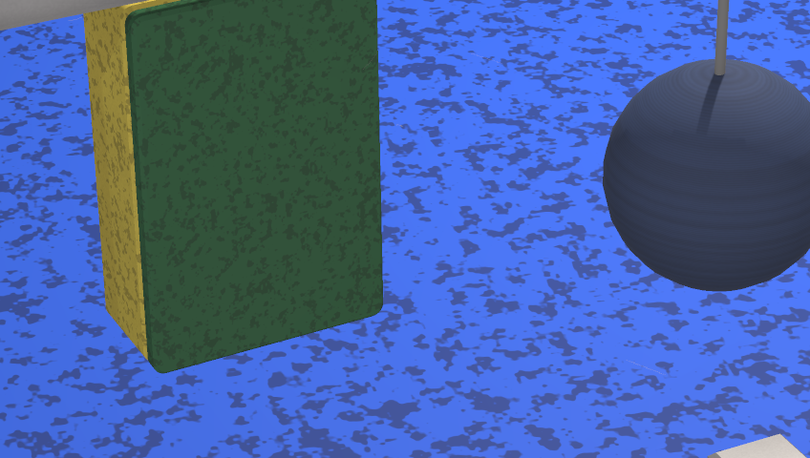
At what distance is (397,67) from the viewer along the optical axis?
4.171ft

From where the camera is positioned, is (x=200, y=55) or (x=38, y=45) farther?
(x=38, y=45)

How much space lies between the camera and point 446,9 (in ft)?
4.347

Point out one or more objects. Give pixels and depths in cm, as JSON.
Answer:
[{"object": "ball", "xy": [713, 176], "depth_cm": 78.7}]

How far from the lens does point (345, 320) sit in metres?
0.780

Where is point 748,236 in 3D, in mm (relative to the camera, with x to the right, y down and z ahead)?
(95, 2, 791)

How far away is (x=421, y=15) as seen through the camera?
1.319 metres

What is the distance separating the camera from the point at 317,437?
39.79 inches

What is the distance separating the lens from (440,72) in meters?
1.266

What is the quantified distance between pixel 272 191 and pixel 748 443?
292mm

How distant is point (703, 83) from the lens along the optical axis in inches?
31.44

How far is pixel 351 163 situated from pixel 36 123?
49.1 centimetres

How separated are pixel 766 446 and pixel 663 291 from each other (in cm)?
12.9

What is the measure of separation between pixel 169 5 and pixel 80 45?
0.587 metres

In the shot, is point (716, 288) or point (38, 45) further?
point (38, 45)

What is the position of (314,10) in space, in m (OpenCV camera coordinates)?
(-0.023, -0.056, 0.731)

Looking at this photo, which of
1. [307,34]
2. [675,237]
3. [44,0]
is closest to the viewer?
[44,0]

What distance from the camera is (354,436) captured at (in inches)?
39.80
